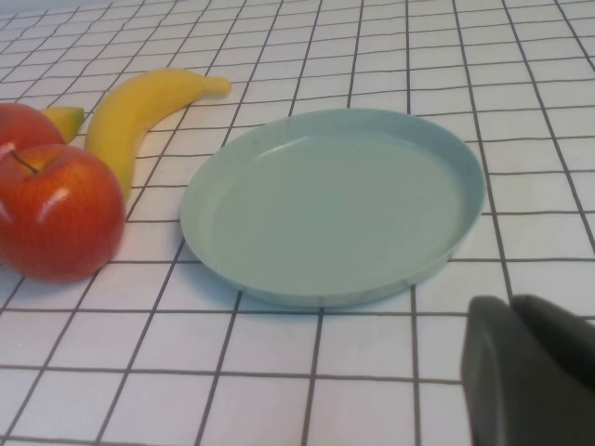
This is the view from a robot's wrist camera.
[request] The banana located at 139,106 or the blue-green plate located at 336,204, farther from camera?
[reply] The banana, I'd say.
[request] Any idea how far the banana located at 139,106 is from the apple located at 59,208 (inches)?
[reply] About 6.6 in, straight-line.
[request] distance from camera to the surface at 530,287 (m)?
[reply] The depth is 0.299 m.
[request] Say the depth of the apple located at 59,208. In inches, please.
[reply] It's 12.0 in away.
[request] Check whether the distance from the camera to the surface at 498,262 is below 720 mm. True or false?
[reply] true
